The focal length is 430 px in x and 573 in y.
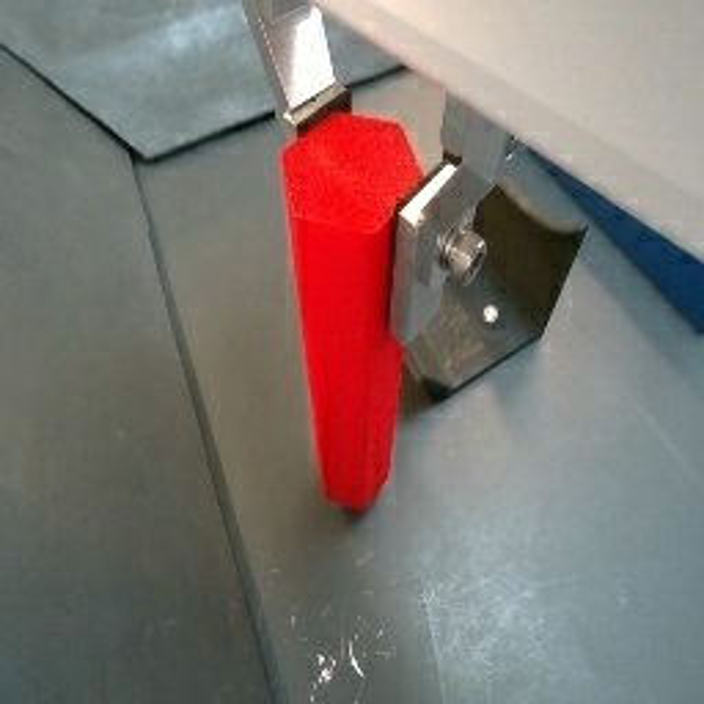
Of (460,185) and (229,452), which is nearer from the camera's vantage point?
(460,185)

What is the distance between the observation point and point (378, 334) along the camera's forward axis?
0.461 ft

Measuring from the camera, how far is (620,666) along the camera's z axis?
206 millimetres

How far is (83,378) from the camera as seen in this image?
225 millimetres

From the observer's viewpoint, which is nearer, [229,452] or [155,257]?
[229,452]

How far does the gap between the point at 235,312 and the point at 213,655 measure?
175 millimetres

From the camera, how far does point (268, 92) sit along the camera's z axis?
1.344 ft

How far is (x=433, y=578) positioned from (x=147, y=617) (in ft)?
0.46

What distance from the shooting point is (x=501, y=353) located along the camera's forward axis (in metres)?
0.28

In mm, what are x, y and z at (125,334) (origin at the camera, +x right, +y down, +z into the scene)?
(-134, -8, 262)

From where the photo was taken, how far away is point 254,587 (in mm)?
228

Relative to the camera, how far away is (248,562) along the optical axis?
0.23 m

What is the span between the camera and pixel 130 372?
24.8 cm

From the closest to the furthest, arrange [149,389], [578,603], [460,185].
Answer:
[460,185]
[578,603]
[149,389]

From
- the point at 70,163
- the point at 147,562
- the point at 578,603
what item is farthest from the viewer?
the point at 70,163

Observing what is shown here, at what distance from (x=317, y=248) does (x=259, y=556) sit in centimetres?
16.1

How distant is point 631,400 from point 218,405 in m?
0.26

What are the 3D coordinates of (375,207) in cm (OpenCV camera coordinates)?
(0.8, -2.9, 11.6)

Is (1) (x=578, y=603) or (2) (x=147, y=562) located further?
(1) (x=578, y=603)

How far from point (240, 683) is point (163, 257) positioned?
0.802 feet

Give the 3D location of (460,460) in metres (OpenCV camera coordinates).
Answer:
(0.069, 0.049, 0.255)

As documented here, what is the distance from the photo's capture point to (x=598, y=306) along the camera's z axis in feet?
0.99

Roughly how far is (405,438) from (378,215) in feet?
0.54
